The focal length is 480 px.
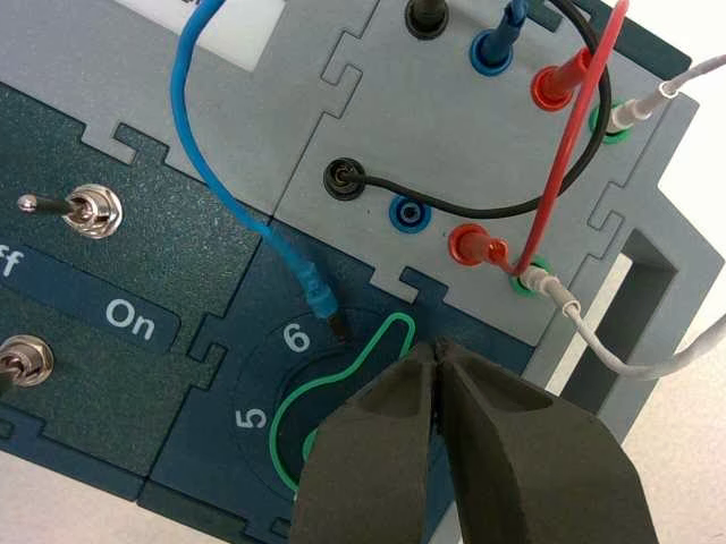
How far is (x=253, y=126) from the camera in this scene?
15.2 centimetres

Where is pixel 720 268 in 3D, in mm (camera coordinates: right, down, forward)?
(125, -1, 157)

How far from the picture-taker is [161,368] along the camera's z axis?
0.16 meters

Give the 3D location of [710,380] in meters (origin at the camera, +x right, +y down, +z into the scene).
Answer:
(0.195, 0.061, 0.252)

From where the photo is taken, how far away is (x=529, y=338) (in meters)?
0.16

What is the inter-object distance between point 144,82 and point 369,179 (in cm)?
7.4

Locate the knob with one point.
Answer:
[314,399]

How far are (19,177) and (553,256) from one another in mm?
169

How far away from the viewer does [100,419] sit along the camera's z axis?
16.5 centimetres

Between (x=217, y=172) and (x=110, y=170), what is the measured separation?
32 mm

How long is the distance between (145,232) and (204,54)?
58 mm

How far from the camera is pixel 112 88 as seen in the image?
15.1cm

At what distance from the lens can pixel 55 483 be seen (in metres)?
0.26

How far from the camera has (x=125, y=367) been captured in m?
0.16

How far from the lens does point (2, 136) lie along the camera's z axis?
6.04 inches
